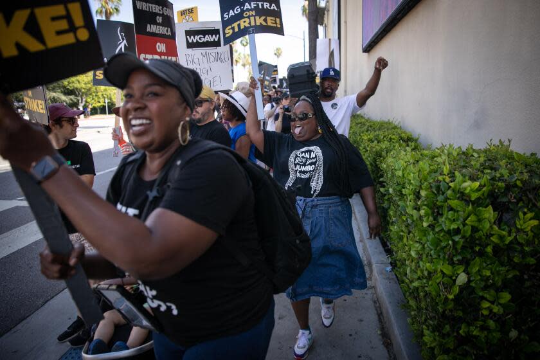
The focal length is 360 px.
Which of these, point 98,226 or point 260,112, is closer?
point 98,226

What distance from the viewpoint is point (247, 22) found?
4719mm

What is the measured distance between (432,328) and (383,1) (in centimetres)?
606

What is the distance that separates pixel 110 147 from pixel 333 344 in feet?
57.3

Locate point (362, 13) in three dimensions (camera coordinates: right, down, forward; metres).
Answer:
(2.45, -4.42, 9.61)

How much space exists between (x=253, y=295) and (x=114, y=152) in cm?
501

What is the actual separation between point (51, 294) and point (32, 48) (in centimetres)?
405

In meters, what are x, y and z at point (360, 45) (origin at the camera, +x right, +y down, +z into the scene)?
(2.74, -4.06, 10.88)

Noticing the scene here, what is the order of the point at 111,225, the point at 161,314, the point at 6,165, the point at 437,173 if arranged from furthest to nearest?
the point at 6,165, the point at 437,173, the point at 161,314, the point at 111,225

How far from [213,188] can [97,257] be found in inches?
25.9

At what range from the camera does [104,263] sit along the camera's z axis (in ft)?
5.01

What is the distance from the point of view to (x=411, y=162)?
8.54ft

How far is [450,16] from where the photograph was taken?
370 centimetres

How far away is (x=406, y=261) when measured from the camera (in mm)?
2488

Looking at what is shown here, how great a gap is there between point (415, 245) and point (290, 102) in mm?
2250

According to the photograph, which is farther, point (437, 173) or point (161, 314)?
point (437, 173)

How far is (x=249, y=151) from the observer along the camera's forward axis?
12.0 feet

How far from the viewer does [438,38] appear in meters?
4.10

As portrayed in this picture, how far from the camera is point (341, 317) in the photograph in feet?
11.2

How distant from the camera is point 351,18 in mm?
12750

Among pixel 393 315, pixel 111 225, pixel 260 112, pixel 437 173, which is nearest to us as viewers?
pixel 111 225

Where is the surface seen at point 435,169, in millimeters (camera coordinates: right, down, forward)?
(958, -61, 2090)
